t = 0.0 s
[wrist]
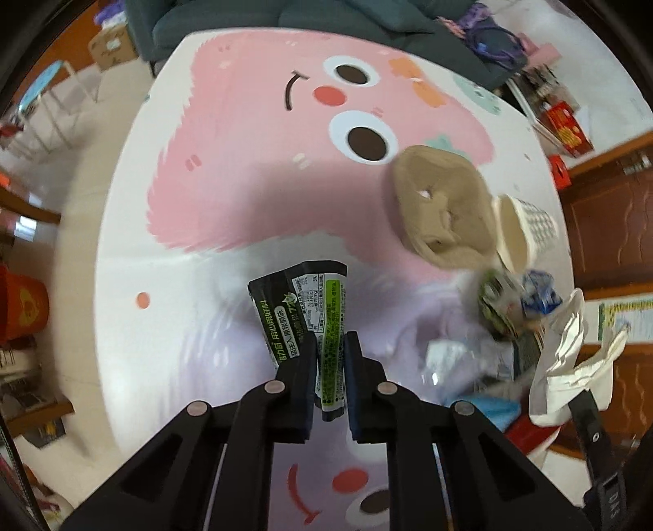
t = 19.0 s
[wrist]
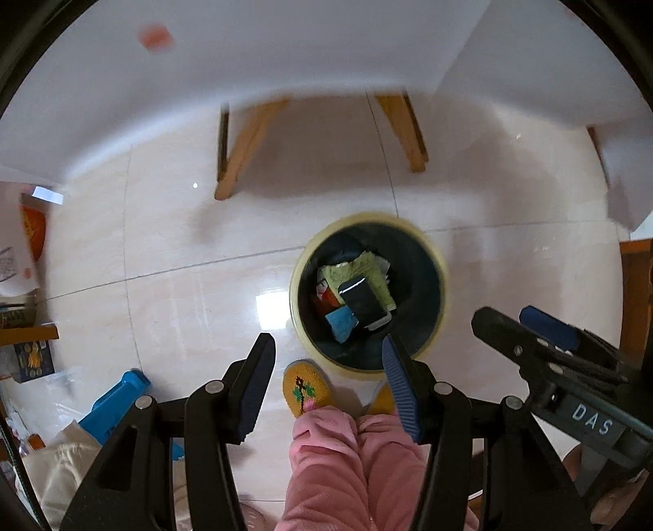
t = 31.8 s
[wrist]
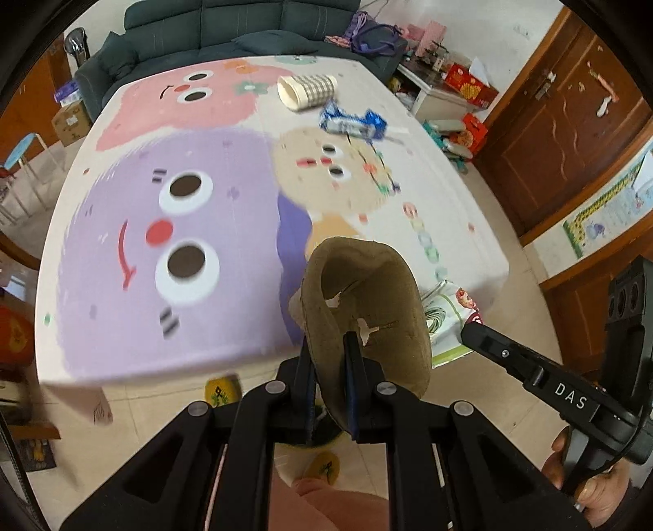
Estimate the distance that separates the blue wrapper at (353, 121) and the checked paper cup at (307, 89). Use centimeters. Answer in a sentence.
The blue wrapper at (353, 121) and the checked paper cup at (307, 89) sit about 9.3 cm from each other.
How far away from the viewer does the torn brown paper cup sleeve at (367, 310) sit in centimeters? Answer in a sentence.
Seen from the camera, the torn brown paper cup sleeve at (367, 310) lies at a depth of 15.0 cm.
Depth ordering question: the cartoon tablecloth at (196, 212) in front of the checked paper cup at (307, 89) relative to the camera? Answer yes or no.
Yes.
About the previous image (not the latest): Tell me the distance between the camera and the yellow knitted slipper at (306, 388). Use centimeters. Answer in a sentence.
The distance from the camera to the yellow knitted slipper at (306, 388) comes out to 47.4 cm.
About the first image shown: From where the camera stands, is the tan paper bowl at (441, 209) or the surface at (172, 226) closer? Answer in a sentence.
Between the tan paper bowl at (441, 209) and the surface at (172, 226), the one more in the foreground is the surface at (172, 226).
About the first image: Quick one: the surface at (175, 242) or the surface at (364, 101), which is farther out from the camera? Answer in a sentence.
Of the surface at (364, 101) and the surface at (175, 242), the one sitting further away is the surface at (364, 101).
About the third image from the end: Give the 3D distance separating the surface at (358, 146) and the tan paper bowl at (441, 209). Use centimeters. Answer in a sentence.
Going straight from the surface at (358, 146) to the tan paper bowl at (441, 209) covers 9.7 cm.
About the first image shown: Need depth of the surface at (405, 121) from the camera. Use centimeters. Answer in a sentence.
The z-distance from the camera to the surface at (405, 121) is 22.5 cm.
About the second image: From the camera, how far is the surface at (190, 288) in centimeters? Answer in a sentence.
The z-distance from the camera to the surface at (190, 288) is 48.4 cm.
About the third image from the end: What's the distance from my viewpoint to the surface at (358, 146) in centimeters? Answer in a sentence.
The surface at (358, 146) has a depth from the camera of 20.5 cm.
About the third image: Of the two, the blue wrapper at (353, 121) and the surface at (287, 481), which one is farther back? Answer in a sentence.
Given the blue wrapper at (353, 121) and the surface at (287, 481), the farther one from the lens is the surface at (287, 481).
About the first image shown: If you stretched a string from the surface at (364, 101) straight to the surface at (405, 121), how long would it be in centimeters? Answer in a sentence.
The segment joining the surface at (364, 101) and the surface at (405, 121) has a length of 5.0 cm.
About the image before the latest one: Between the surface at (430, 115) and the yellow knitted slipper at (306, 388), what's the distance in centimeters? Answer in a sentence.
The surface at (430, 115) and the yellow knitted slipper at (306, 388) are 72.7 cm apart.
